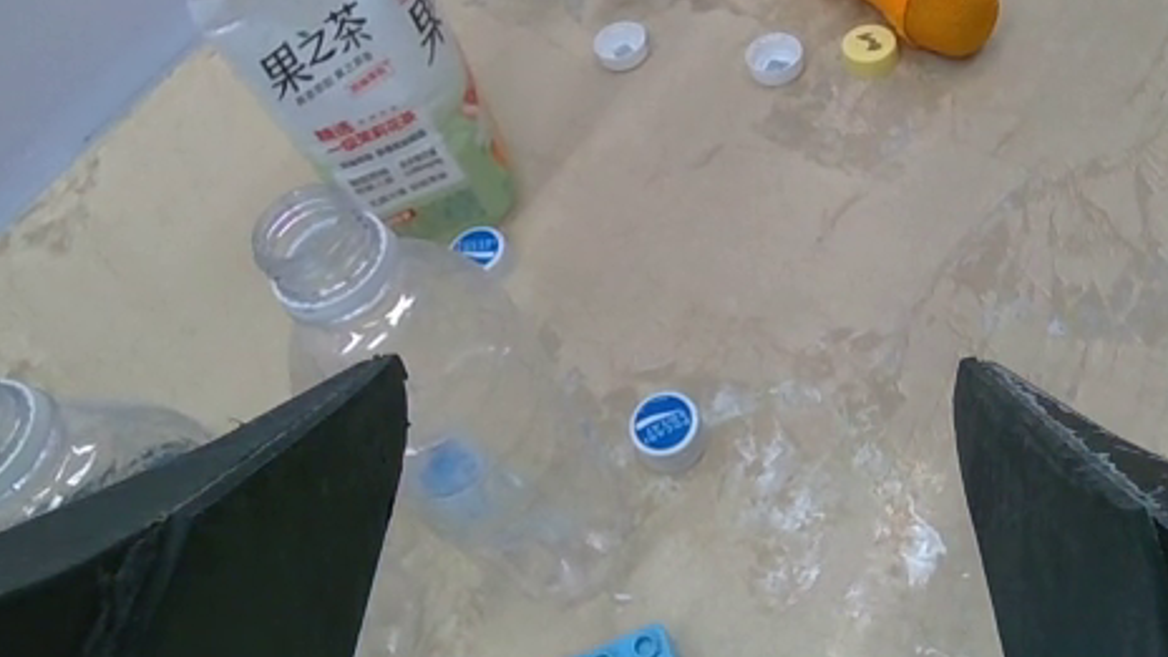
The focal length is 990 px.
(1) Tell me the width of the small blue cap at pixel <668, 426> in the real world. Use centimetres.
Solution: It's about 3.0 cm across.
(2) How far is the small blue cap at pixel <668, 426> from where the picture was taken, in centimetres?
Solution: 39.9 cm or so.
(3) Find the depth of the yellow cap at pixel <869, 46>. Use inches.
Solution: I'd say 20.5 in.
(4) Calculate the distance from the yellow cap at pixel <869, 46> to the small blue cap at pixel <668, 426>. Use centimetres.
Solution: Around 23.5 cm, point to point.
